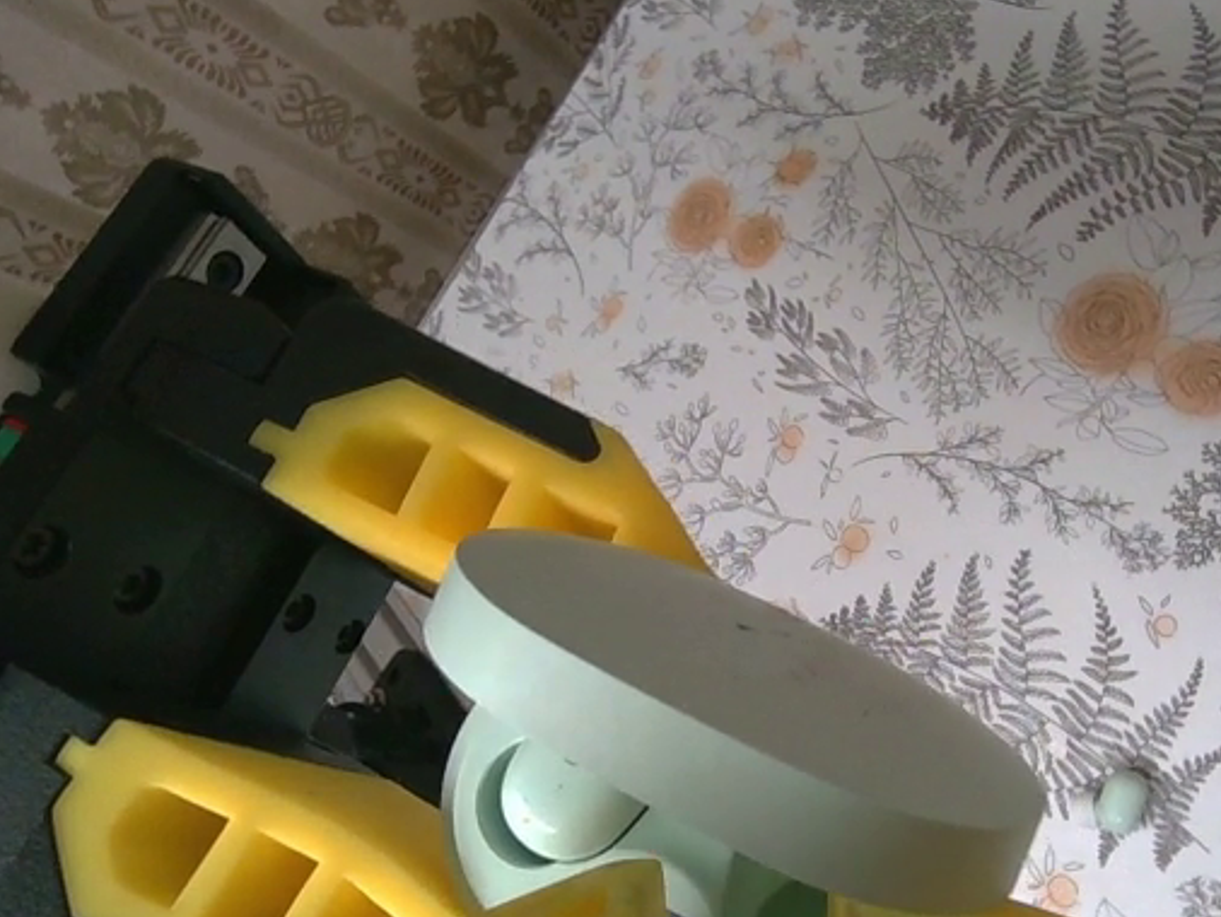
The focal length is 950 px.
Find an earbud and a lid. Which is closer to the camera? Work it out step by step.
Earbud: at (565, 816), depth ~ 9.6 cm
Lid: at (710, 703), depth ~ 7.5 cm
Comparison: 7.5 < 9.6
Closer to the camera: lid
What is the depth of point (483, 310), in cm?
55.5
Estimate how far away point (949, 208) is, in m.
0.404
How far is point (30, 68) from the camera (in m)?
0.451
